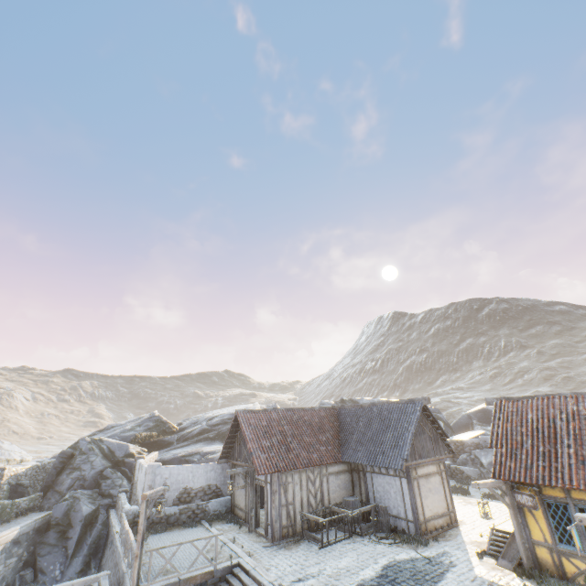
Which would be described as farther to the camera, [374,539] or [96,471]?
[96,471]

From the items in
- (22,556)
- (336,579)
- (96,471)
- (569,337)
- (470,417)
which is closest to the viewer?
(336,579)

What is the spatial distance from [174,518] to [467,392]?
6852 centimetres

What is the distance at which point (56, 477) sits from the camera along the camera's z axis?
2386 cm

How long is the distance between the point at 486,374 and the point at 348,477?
73.9m

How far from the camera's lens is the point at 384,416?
683 inches

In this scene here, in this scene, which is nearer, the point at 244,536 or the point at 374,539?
the point at 374,539

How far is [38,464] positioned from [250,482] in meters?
20.4

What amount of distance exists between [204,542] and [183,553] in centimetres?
132

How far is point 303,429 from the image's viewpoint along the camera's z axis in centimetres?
1834

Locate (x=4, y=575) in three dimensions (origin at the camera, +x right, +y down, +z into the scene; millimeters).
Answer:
(-16468, 16103, 16703)

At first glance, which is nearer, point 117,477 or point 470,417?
point 117,477

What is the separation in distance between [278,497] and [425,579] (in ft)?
22.5

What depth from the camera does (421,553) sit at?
1220cm

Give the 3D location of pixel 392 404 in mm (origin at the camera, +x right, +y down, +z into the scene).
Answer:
(5960, 6674, 17578)

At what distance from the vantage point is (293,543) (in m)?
13.8

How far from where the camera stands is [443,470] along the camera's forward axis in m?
15.6

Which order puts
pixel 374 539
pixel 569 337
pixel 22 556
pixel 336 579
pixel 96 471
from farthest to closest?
pixel 569 337 → pixel 96 471 → pixel 22 556 → pixel 374 539 → pixel 336 579

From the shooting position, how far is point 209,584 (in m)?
11.6

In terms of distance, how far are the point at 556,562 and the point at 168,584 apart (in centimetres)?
1359

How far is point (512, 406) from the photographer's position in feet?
42.7

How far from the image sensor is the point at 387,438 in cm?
1583

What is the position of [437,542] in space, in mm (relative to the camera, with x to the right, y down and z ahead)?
(6456, 11170, 13117)
